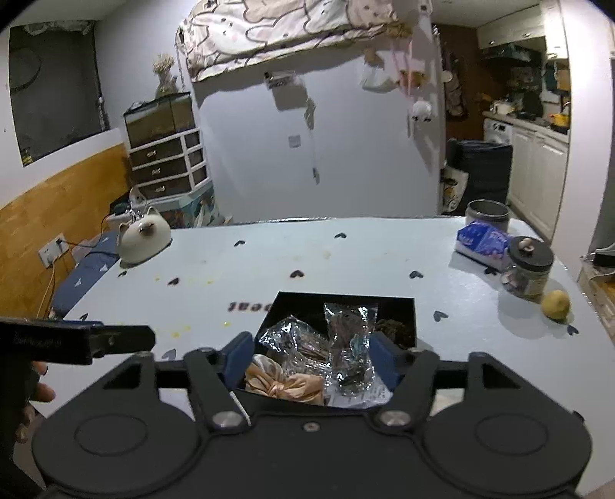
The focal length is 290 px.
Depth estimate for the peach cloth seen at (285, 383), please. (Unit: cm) It's 30.2 cm away.
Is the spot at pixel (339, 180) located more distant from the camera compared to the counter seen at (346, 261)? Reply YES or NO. YES
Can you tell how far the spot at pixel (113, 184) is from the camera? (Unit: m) 1.287 m or so.
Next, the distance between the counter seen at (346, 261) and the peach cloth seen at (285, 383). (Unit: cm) About 34.5 cm, straight-line.
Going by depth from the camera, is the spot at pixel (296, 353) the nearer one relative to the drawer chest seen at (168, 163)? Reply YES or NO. YES
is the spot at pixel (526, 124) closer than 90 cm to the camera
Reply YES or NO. NO
